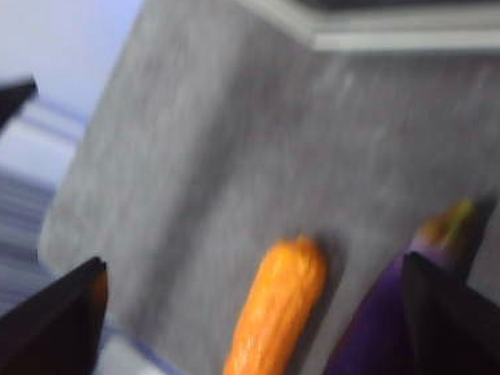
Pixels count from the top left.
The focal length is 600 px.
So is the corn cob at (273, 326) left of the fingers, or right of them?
Right
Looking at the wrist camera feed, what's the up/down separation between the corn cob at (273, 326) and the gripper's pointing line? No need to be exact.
209 mm down
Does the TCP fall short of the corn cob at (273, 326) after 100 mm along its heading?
Yes
